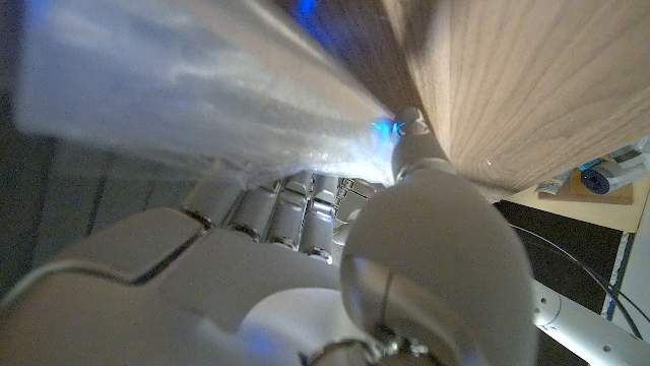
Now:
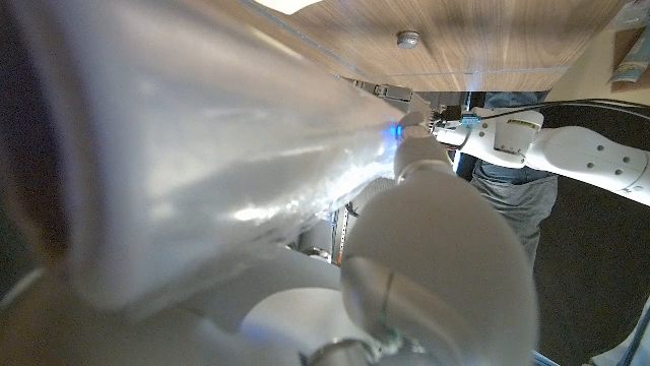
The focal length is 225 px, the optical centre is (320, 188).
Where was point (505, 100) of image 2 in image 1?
hidden
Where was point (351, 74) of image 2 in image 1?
hidden
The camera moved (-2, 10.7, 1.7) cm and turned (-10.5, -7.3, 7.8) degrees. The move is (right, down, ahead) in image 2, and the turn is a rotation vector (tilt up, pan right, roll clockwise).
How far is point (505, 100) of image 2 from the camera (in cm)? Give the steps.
In image 1: hidden, so can't triangulate
Depth ≈ 89.9 cm
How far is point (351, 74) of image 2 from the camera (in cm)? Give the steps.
In image 1: hidden, so can't triangulate
Depth ≈ 76.1 cm
